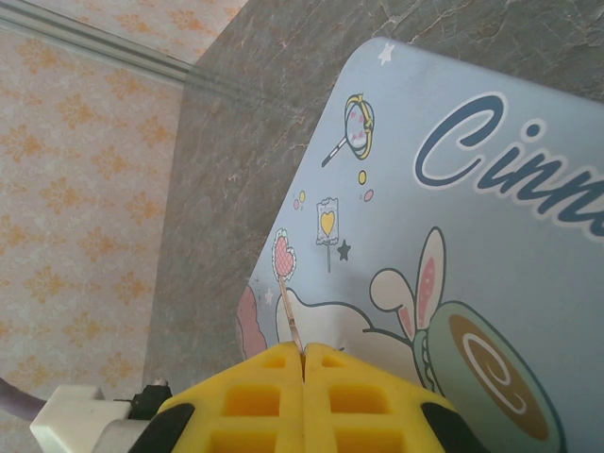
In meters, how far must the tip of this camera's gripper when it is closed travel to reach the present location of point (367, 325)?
0.020

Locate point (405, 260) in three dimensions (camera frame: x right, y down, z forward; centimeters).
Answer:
(2.5, 0.9, 9.3)

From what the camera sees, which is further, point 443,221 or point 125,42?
point 125,42

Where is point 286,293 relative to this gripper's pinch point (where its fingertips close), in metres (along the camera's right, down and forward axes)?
(-0.008, -0.009, 0.044)

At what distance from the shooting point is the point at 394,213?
9.8 centimetres

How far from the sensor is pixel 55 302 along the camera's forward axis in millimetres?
586

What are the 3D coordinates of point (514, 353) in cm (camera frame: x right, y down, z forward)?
(3.9, 2.4, 6.8)

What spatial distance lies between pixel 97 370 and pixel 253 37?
580mm

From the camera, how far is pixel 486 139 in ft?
0.256

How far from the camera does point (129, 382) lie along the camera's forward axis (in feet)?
2.109

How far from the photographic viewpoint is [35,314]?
1.872ft

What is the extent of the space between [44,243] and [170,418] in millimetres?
650

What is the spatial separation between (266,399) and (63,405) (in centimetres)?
9.1

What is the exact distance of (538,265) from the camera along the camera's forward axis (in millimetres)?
67

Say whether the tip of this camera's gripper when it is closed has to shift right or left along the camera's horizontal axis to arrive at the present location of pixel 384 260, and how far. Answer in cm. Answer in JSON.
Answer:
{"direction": "right", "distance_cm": 2.1}

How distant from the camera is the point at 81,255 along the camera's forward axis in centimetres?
60.7

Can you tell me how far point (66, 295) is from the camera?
594 mm

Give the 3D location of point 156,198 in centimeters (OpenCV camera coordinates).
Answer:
(-27.4, -4.5, 67.3)

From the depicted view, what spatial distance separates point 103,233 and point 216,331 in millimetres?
370

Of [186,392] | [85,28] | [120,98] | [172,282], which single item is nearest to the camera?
[186,392]

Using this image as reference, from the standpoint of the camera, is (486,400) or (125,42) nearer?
(486,400)

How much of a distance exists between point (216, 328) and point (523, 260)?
1.137ft

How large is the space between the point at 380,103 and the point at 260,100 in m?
0.275

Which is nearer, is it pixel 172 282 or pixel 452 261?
pixel 452 261

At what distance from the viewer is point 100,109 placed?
0.624 meters

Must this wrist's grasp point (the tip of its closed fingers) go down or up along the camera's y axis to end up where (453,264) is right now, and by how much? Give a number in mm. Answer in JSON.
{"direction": "up", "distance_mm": 26}

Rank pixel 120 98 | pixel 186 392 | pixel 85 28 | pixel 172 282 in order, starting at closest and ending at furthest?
pixel 186 392 → pixel 172 282 → pixel 85 28 → pixel 120 98
